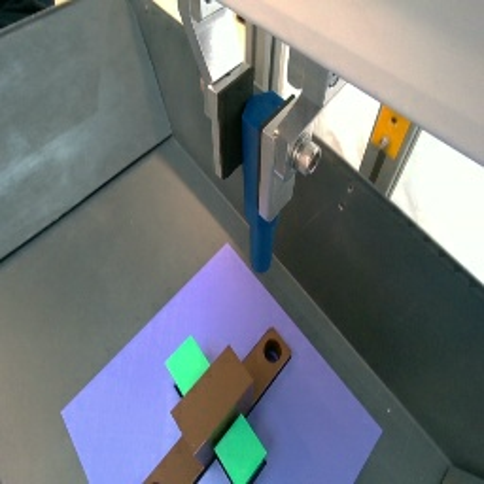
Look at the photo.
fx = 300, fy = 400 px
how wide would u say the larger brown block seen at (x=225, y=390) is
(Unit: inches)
1.5 in
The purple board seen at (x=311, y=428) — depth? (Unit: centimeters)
28.9 cm
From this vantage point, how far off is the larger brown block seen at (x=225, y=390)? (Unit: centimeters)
22.9 cm
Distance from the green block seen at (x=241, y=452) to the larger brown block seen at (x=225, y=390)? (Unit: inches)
1.6 in
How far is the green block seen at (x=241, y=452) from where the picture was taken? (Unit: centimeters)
23.3 cm
